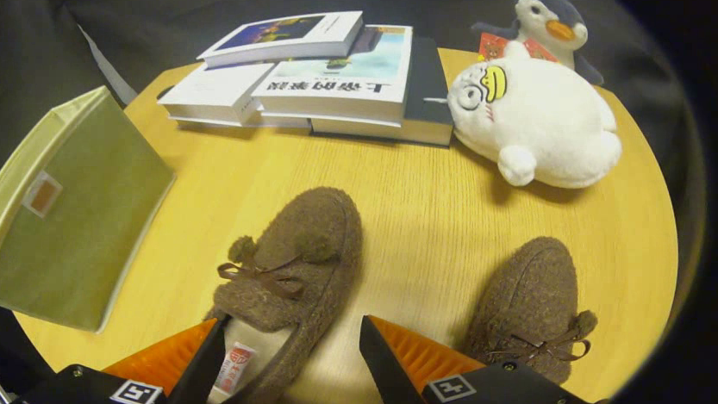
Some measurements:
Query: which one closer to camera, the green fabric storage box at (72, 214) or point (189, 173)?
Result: The green fabric storage box at (72, 214)
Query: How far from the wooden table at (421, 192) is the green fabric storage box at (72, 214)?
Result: Around 35.0 cm
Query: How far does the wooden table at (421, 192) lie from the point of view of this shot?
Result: Around 28.0 cm
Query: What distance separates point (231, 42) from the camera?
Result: Around 35.2 cm
